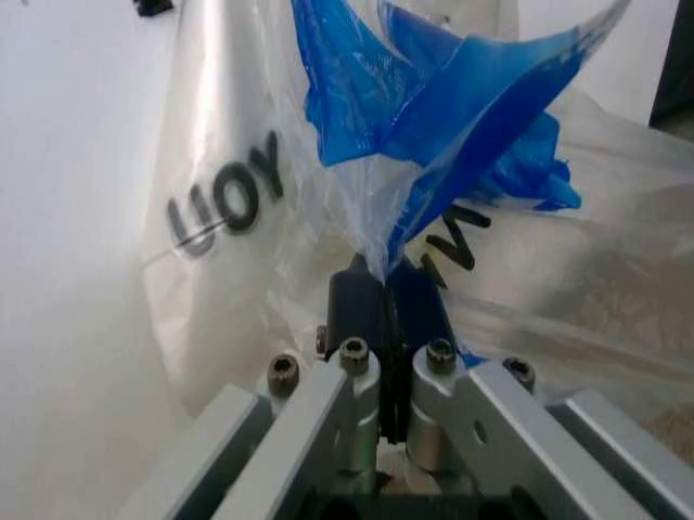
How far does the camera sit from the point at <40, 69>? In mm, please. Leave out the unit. 177
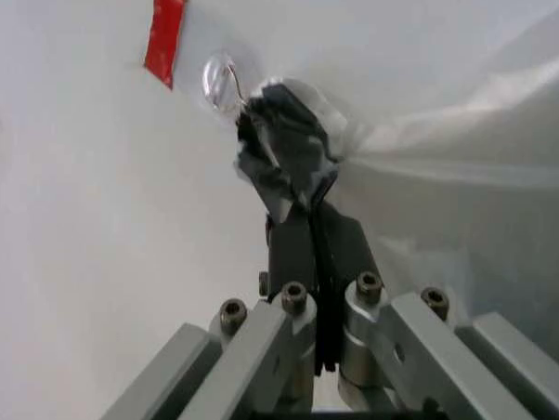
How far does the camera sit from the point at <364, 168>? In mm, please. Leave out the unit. 153
